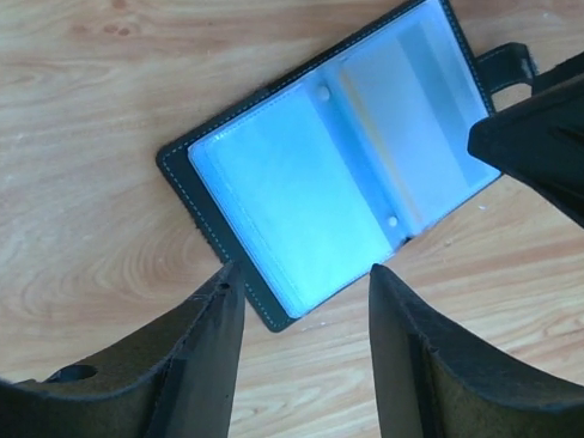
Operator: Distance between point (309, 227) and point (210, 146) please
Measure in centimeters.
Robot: approx 6 cm
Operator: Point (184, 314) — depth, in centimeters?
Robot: Estimated at 10 cm.
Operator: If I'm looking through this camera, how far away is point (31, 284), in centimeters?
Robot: Roughly 22 cm.
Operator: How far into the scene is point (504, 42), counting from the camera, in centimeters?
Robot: The camera is 26 cm from point (504, 42).
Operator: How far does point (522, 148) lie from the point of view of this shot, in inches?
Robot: That's 7 in.
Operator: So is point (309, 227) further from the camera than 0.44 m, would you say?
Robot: no
